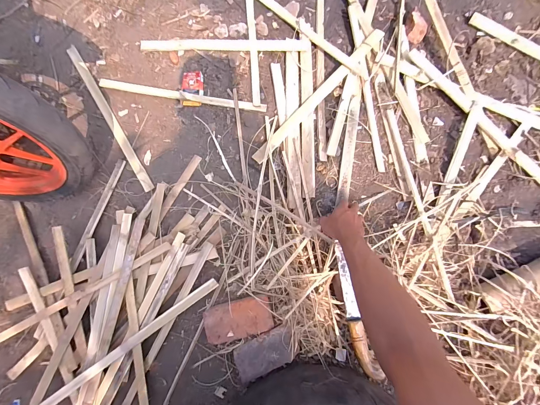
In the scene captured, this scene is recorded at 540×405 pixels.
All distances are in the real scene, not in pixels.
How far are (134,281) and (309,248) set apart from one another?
47.6 centimetres

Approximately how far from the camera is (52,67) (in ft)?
2.70

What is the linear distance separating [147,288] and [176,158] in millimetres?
375

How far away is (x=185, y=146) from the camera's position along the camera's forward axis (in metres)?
0.77

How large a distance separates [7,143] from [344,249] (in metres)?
0.75

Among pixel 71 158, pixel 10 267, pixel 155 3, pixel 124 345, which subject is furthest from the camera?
pixel 155 3

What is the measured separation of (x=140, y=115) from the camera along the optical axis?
79.6cm

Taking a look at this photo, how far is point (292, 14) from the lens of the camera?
2.652ft

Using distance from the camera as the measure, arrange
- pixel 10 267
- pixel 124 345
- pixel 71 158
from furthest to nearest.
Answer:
pixel 10 267 > pixel 124 345 > pixel 71 158

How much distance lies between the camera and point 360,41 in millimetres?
767

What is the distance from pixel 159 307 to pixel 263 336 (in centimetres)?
28.0

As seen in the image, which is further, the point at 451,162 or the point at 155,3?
the point at 155,3

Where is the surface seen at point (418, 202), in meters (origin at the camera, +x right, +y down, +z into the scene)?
(0.393, 0.000, 0.681)

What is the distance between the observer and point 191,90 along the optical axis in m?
0.79

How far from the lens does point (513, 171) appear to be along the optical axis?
70.8 cm

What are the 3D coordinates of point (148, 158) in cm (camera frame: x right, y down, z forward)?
(-36.6, -13.4, 77.3)

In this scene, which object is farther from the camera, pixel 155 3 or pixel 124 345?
pixel 155 3

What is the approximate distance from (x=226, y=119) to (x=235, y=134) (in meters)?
0.06

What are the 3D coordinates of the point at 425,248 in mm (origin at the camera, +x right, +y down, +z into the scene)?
(396, 118, 655)

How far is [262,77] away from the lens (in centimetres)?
78.7

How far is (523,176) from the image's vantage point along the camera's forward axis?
2.305 ft

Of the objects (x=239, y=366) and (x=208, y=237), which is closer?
(x=239, y=366)

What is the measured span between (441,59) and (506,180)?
401mm
